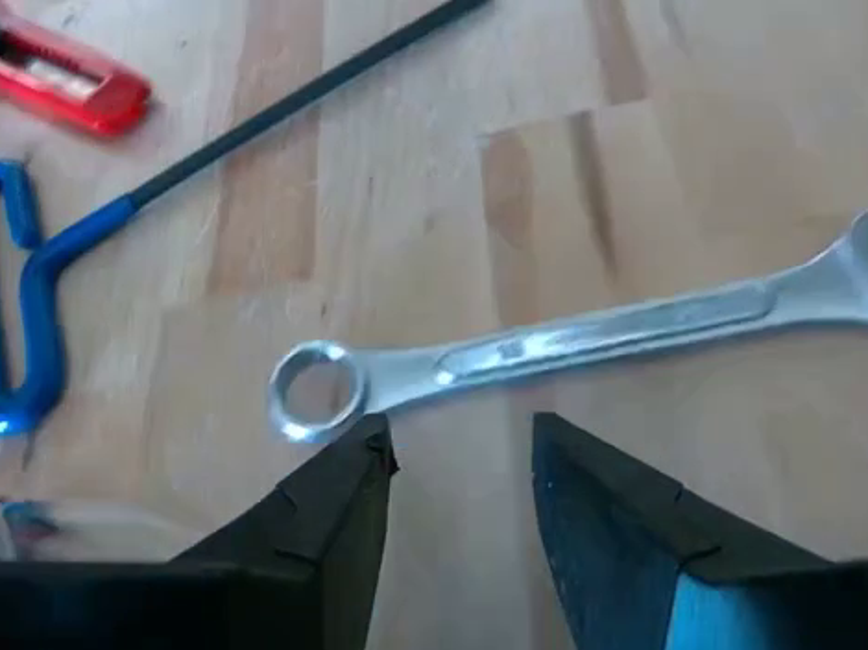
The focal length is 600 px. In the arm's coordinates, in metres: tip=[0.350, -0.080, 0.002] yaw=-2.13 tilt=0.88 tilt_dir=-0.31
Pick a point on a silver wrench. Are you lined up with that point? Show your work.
Silver wrench: at (612, 333)
Spot straight below the gripper: (478, 457)
Gap right in the picture ≈ 0.028 m
Gap up in the picture ≈ 0.022 m
Picture right, in the arm's axes = (cos(yaw), sin(yaw)) = (cos(-2.13), sin(-2.13)) = (-0.531, -0.848)
Picture up, in the arm's axes = (-sin(yaw), cos(yaw)) = (0.848, -0.531)
Move = gap right × picture right + gap up × picture up = 0.028 × (-0.531, -0.848) + 0.022 × (0.848, -0.531) = (0.004, -0.035) m
New position = tip + move = (0.350, -0.080) + (0.004, -0.035) = (0.354, -0.115) m
Length of the move = √(0.004² + (-0.035)²) = 0.035 m
Lined up (within 0.02 m)? 0.035 ≥ 0.02, so no
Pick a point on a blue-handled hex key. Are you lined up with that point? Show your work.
Blue-handled hex key: at (2, 294)
Spot straight below the gripper: (478, 457)
Gap right in the picture ≈ -0.141 m
Gap up in the picture ≈ 0.061 m
Picture right, in the arm's axes = (cos(yaw), sin(yaw)) = (cos(-2.13), sin(-2.13)) = (-0.531, -0.848)
Picture up, in the arm's axes = (-sin(yaw), cos(yaw)) = (0.848, -0.531)
Move = gap right × picture right + gap up × picture up = -0.141 × (-0.531, -0.848) + 0.061 × (0.848, -0.531) = (0.127, 0.087) m
New position = tip + move = (0.350, -0.080) + (0.127, 0.087) = (0.477, 0.007) m
Length of the move = √(0.127² + 0.087²) = 0.154 m
Lined up (within 0.02 m)? 0.154 ≥ 0.02, so no
